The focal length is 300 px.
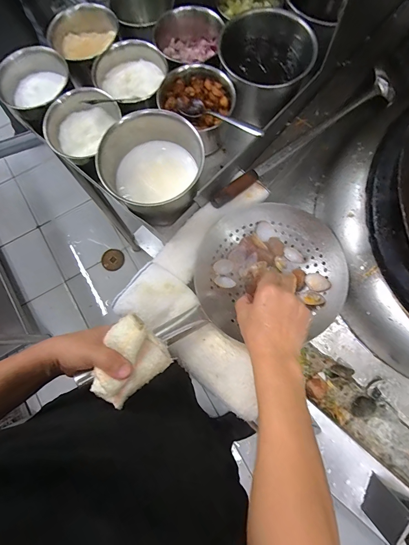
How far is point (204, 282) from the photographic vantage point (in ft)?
1.680

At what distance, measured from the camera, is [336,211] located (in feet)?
1.646

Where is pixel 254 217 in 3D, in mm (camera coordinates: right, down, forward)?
(87, -95, 519)

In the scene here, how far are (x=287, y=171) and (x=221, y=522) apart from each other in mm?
586

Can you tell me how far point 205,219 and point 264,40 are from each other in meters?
0.323

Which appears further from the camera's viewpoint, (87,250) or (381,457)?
(87,250)

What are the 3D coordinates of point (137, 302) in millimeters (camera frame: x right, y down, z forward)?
(-107, 48, 480)

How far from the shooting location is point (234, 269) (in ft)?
1.729

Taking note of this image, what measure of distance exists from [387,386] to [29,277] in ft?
4.451

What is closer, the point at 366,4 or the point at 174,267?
the point at 174,267

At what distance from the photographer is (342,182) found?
1.659 feet

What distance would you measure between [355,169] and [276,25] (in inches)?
10.59

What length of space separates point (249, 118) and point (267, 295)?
0.361 m

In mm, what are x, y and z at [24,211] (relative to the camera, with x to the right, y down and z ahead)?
(-938, -319, 1580)

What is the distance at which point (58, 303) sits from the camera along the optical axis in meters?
1.320

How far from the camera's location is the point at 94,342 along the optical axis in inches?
15.28

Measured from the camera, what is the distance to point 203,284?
0.510 meters

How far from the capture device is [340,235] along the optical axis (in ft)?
1.588

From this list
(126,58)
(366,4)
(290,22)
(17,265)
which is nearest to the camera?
(290,22)

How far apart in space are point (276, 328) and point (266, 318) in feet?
0.053

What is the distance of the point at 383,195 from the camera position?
0.439 meters

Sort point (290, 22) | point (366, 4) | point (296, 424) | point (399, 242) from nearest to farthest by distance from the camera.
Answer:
point (296, 424) < point (399, 242) < point (290, 22) < point (366, 4)

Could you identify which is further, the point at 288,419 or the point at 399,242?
the point at 399,242
